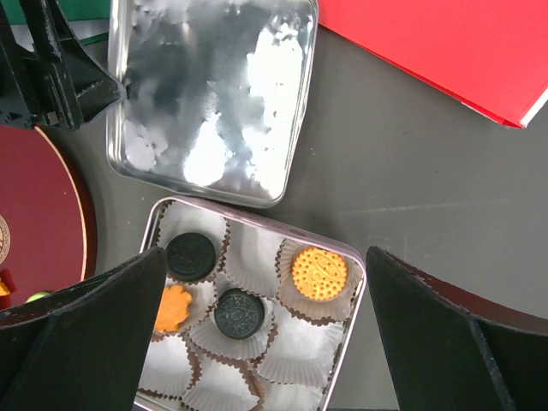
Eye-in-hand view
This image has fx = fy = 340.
[request] If I flick the gold emblem sideways toward whichever left-or-right border of the image is closest, does it go left or right?
A) right
B) left
[reply] B
[request] To slip past the gold emblem without contact, should the gripper travel along the left or right part of the frame?
A) right
B) left
[reply] A
[request] If someone wants to set a spoon beside the orange round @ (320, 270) on the side opposite the gripper, which side, left or right, in the camera's view should they use?
A) left
B) right
[reply] B
[request] If the gripper moves right in the camera's view, relative to the orange round is it heading away from it or toward it?
A) toward it
B) away from it
[reply] A
